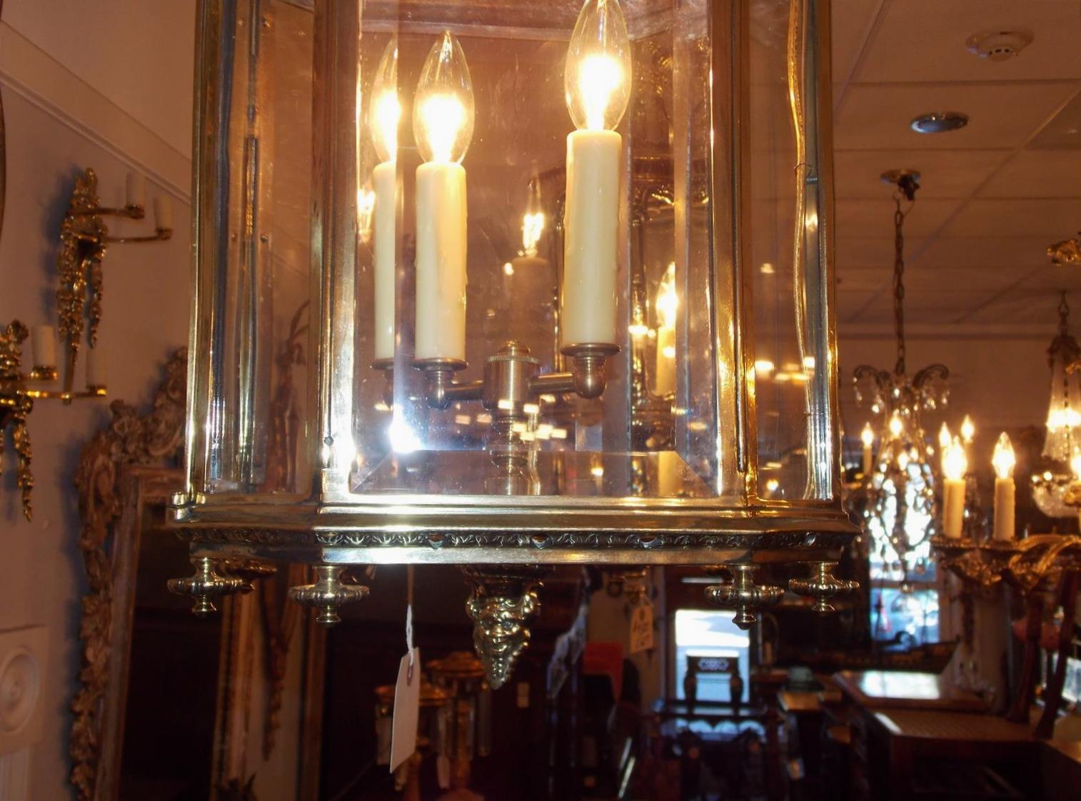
The z-distance from the camera to the brass ornament pendant is eighty-one centimetres.
Along the depth axis, the hanging light chain @ (900, 284) lies beyond the spot at (662, 266) by two hundred twenty-six centimetres.
Along the camera's viewing axis, the sconce candle tube @ (590, 237) is seventy-nine centimetres out.
The real-world distance between the brass ornament pendant @ (502, 615) and the hanging light chain @ (900, 284) is approximately two hundred forty-five centimetres.
Between the spot at (540, 549) and the sconce candle tube @ (590, 237), the distance is seventeen centimetres.
The picture puts the spot at (540, 549) at a depth of seventy-one centimetres.
The distance between the camera and the spot at (430, 444) comes out to eighty-one centimetres.
The spot at (535, 529) appears at a camera distance of seventy-one centimetres.
